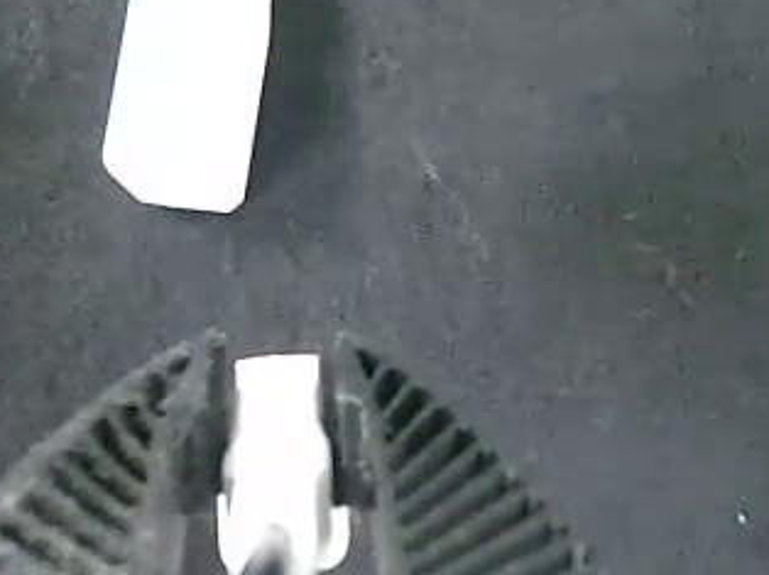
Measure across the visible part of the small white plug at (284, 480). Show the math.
Real span ≈ 1.1 cm
Edges: (224, 480), (331, 480)
Apparent span = 331 - 224 = 107 px
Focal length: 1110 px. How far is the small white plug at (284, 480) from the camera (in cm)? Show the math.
Distance from the camera = focal length × real span / apparent span = 1110 × 1.1 / 107 = 11.4 cm
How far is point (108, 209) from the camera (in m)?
0.210
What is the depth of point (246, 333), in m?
0.204
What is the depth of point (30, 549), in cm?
9.4
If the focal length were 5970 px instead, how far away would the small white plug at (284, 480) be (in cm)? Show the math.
Distance from the camera = focal length × real span / apparent span = 5970 × 1.1 / 107 = 61.4 cm
